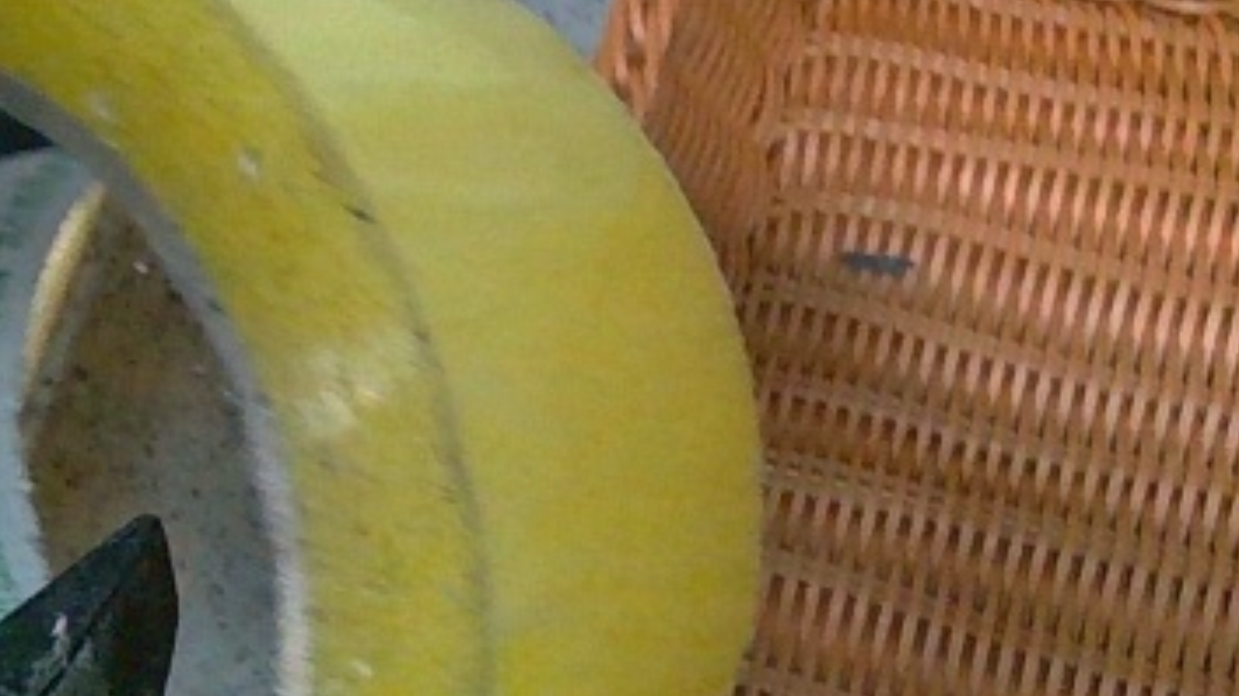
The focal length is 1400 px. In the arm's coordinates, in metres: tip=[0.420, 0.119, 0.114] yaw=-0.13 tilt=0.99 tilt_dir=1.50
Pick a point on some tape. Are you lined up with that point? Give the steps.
Tape: at (393, 285)
Spot straight below the gripper: (721, 591)
Error right in the picture ≈ -0.021 m
Error up in the picture ≈ 0.012 m
Picture right, in the arm's axes = (cos(yaw), sin(yaw)) = (cos(-0.13), sin(-0.13)) = (0.992, -0.130)
Picture up, in the arm's axes = (-sin(yaw), cos(yaw)) = (0.130, 0.992)
Move = error right × picture right + error up × picture up = -0.021 × (0.992, -0.130) + 0.012 × (0.130, 0.992) = (-0.019, 0.015) m
Goal = tip + move = (0.420, 0.119) + (-0.019, 0.015) = (0.401, 0.134) m
Length of the move = √((-0.019)² + 0.015²) = 0.024 m
Lined up (within 0.02 m)? 0.024 ≥ 0.02, so no
